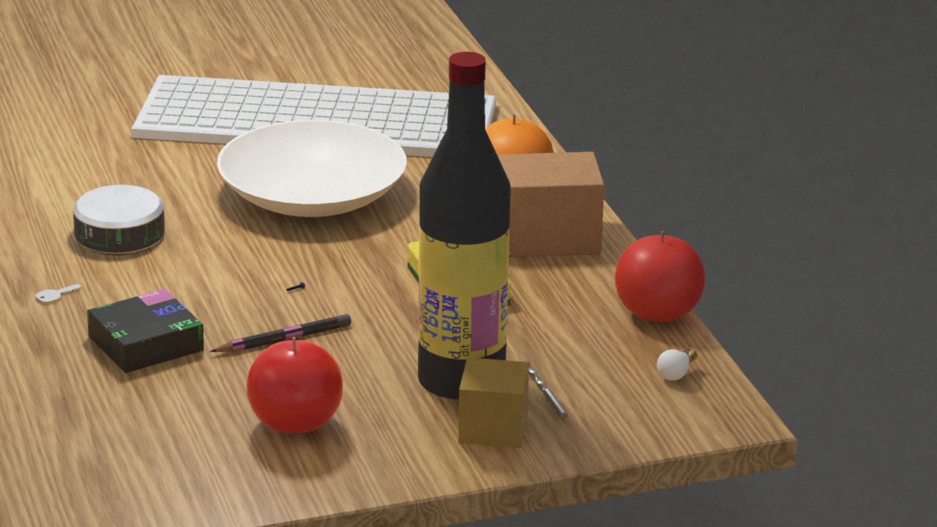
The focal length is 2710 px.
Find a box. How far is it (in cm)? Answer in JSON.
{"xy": [554, 203], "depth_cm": 251.7}
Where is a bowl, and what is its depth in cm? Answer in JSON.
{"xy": [312, 166], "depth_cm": 268.8}
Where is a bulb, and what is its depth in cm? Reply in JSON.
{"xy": [675, 363], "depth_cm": 233.0}
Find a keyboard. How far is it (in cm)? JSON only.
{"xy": [280, 102], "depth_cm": 279.3}
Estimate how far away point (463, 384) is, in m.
2.234
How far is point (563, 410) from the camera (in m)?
2.285
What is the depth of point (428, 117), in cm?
276.5
